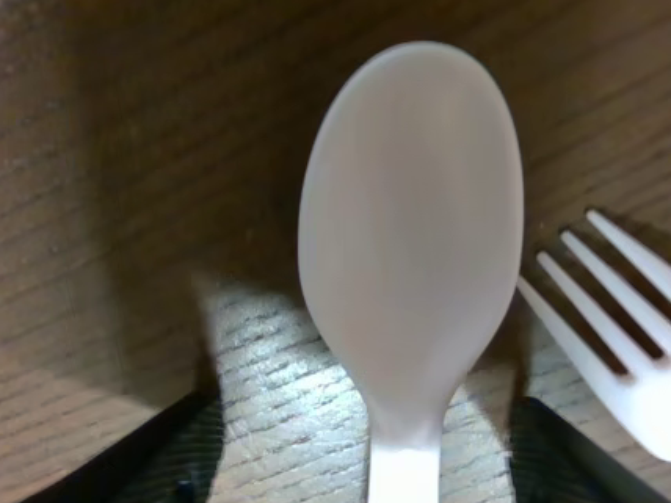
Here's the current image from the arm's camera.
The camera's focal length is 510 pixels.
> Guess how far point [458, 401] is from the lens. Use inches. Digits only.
3.7
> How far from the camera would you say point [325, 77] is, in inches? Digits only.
2.8
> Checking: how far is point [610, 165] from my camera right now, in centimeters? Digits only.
7.5
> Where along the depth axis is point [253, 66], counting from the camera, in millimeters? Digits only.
72
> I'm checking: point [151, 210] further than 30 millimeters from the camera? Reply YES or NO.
YES
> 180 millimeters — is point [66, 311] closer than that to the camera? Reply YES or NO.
YES
